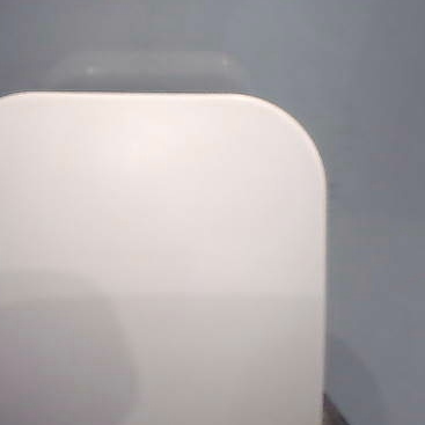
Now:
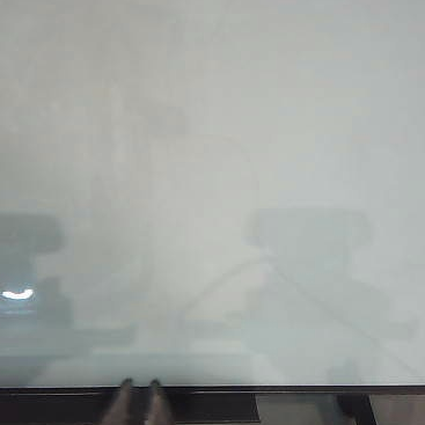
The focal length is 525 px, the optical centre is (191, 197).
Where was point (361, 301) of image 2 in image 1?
out of view
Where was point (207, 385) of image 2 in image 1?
out of view
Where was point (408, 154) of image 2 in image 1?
out of view
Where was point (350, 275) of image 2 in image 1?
out of view
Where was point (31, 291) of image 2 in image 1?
out of view
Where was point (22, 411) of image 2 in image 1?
out of view
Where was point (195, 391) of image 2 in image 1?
out of view
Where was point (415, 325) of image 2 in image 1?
out of view
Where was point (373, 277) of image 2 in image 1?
out of view
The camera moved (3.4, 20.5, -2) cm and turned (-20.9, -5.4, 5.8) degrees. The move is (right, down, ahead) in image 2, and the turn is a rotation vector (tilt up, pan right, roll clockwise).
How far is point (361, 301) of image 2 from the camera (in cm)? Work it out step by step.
Same point in image 1: out of view, so can't triangulate
Depth ≈ 43.2 cm
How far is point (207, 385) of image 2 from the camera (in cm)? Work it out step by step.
Same point in image 1: out of view, so can't triangulate
Depth ≈ 49.9 cm
